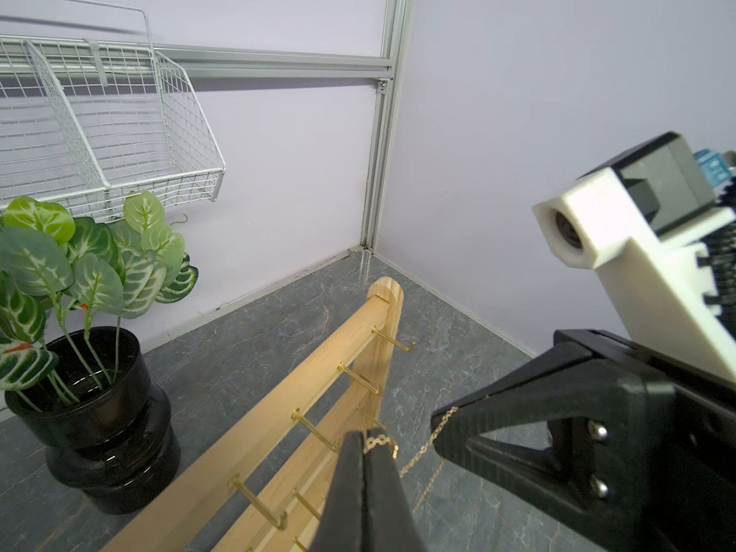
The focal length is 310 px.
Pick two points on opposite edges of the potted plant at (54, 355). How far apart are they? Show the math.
Physical size ≈ 23.4 cm
Edge pixels: (54, 203), (54, 476)
Size in the image = 476 − 203 = 273 px
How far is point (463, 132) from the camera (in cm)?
61.7
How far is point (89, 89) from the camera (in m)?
0.354
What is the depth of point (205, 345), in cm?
53.2
